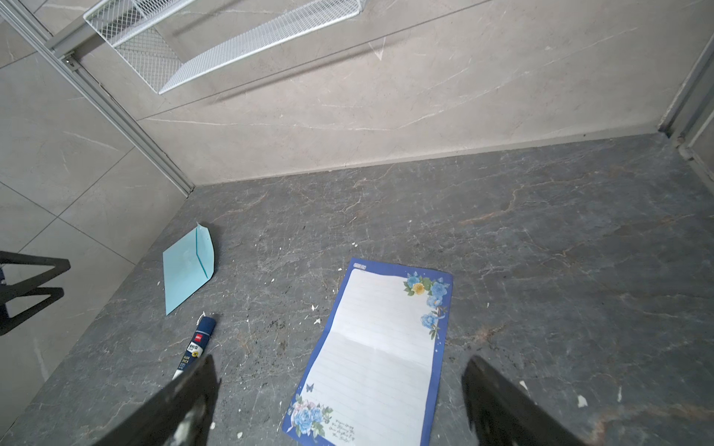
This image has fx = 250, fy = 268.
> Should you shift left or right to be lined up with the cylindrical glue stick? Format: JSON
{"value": "left"}
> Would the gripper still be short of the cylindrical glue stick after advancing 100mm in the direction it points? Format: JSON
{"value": true}
